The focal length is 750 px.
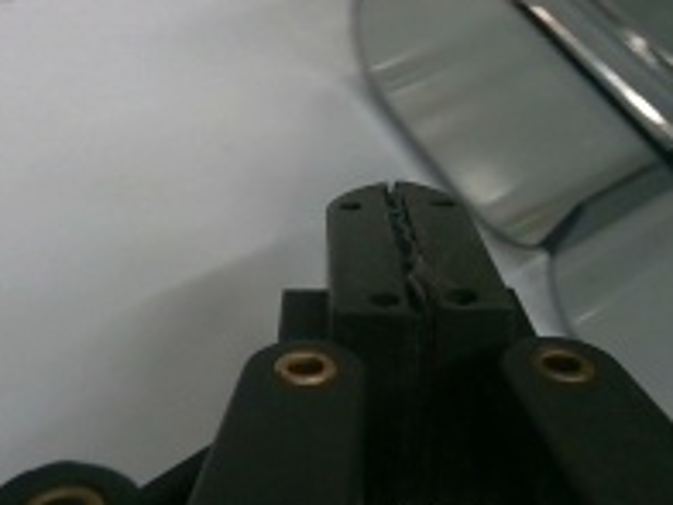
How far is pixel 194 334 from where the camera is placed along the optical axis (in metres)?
0.125

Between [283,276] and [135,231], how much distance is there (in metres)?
0.028

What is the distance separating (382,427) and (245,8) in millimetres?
113

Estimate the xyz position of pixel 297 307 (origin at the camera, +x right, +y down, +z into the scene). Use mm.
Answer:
(-5, 6, 88)

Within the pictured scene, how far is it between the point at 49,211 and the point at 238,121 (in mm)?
40

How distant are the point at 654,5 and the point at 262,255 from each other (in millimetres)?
120

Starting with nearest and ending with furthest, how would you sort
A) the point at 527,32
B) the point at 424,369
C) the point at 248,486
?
the point at 248,486 → the point at 424,369 → the point at 527,32

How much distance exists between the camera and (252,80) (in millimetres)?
152

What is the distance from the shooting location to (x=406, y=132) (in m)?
0.150

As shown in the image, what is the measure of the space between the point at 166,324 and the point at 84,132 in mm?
43

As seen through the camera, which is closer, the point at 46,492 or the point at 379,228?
the point at 46,492

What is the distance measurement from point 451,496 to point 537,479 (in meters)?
0.018

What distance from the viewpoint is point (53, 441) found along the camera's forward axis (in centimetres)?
11.4

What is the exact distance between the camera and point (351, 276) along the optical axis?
8.1 cm

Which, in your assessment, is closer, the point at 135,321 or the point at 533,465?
the point at 533,465

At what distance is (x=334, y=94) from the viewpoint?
0.154 m

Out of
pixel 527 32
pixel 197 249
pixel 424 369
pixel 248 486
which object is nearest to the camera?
pixel 248 486

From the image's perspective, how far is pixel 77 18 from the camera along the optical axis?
0.502 ft

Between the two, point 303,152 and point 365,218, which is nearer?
point 365,218

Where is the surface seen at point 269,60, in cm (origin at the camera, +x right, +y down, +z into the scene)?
(-1.4, -4.0, 15.5)

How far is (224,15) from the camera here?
159mm

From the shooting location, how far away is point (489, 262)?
3.35 inches

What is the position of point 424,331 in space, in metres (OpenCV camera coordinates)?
(0.009, 0.008, 0.078)
